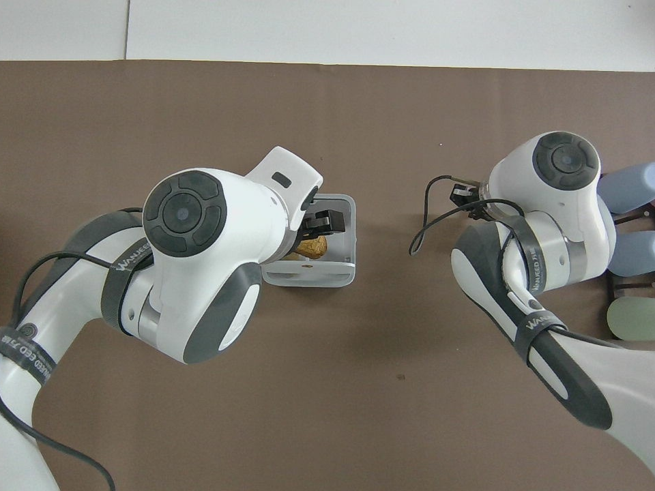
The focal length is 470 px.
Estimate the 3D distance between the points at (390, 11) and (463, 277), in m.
0.65
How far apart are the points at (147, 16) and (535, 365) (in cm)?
93.6
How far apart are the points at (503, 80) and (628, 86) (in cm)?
24.6
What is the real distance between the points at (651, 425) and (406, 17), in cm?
83.9
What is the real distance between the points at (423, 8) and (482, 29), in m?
0.13
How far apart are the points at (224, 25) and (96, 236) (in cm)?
67.0
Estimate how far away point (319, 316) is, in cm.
86.3
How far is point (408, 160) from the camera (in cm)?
90.2
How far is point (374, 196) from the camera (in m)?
0.89
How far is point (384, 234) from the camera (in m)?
0.89
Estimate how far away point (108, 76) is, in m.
0.93
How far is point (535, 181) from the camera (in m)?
0.52
